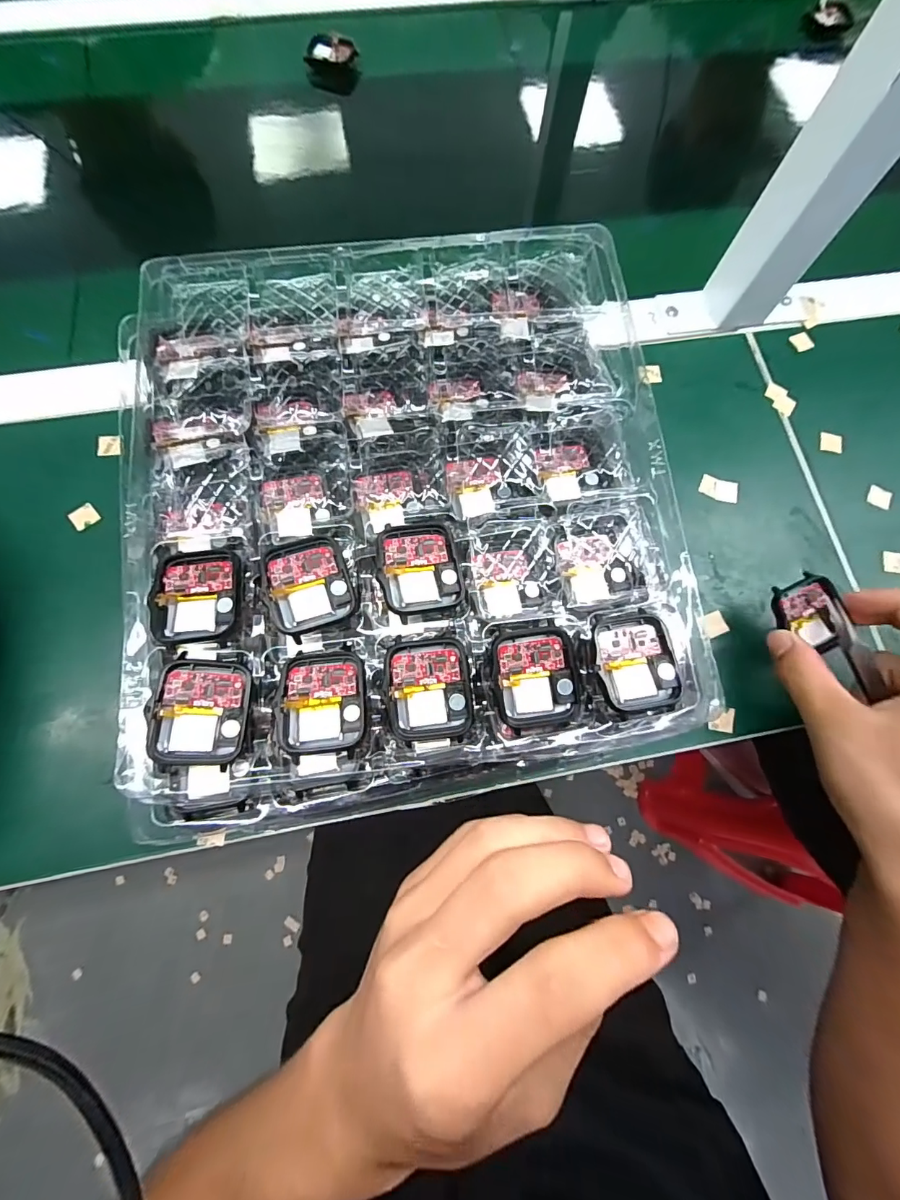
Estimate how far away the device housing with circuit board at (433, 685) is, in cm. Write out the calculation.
Edge pixels: (428, 642), (428, 740)
Actual size ≈ 4.3 cm
Size in pixels = 740 - 642 = 98 px
Focal length ≈ 450 px
Distance = focal length * actual size / size in pixels = 450 * 4.3 / 98 = 19.7 cm
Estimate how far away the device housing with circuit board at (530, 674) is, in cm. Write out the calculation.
Edge pixels: (534, 633), (534, 726)
Actual size ≈ 4.2 cm
Size in pixels = 726 - 633 = 93 px
Distance = focal length * actual size / size in pixels = 450 * 4.2 / 93 = 20.3 cm
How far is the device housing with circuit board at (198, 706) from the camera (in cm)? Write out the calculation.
Edge pixels: (198, 660), (198, 765)
Actual size ≈ 4.5 cm
Size in pixels = 765 - 660 = 105 px
Distance = focal length * actual size / size in pixels = 450 * 4.5 / 105 = 19.3 cm
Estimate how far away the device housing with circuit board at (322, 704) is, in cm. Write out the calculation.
Edge pixels: (321, 655), (321, 753)
Actual size ≈ 4.3 cm
Size in pixels = 753 - 655 = 98 px
Distance = focal length * actual size / size in pixels = 450 * 4.3 / 98 = 19.7 cm
